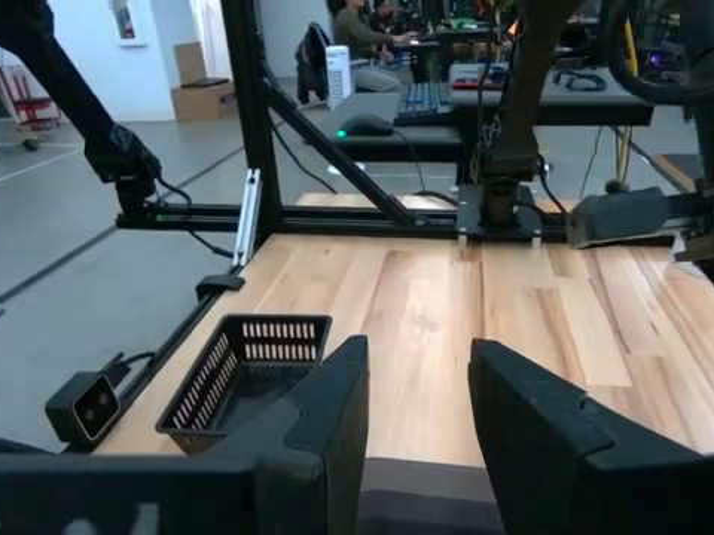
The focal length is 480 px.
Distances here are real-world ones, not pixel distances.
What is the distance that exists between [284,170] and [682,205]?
0.762 m

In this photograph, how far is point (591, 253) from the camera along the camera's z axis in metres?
0.670

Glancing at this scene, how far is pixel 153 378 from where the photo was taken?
0.493 meters

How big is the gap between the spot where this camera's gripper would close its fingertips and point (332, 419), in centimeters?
4.6

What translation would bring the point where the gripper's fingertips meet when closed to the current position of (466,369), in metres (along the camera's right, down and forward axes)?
(0.094, 0.082, 0.369)

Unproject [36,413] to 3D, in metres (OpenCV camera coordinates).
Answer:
(-1.077, 0.493, 1.660)

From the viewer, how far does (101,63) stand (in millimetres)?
5074

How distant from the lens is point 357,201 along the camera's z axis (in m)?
0.869

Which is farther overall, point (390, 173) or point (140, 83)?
point (140, 83)

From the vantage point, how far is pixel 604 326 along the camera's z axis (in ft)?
1.721

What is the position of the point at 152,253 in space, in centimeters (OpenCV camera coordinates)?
(-111.8, -7.7, 270.1)

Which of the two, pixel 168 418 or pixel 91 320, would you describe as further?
pixel 91 320

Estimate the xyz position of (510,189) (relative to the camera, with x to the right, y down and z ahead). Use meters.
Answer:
(0.227, -0.115, 0.701)

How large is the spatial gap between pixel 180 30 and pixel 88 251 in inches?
134.01

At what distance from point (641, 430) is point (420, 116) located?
3.633ft

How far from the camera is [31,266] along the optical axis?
8.613ft

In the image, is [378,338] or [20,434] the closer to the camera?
[378,338]

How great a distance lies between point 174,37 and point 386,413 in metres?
5.638

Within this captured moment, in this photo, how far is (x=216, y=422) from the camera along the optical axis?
43.2cm

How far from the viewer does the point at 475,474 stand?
0.766 ft

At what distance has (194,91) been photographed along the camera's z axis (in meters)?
4.996

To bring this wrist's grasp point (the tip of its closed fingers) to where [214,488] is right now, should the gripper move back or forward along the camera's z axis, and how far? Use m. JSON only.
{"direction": "back", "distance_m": 0.073}

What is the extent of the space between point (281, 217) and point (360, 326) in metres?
0.308

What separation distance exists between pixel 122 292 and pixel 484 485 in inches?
95.48

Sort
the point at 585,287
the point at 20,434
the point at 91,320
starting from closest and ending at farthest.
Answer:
the point at 585,287 → the point at 20,434 → the point at 91,320

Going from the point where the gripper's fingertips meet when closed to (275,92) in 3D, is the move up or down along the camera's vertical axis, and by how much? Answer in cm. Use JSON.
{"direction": "up", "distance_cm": 26.8}

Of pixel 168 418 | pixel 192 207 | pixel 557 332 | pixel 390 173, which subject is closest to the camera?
pixel 168 418
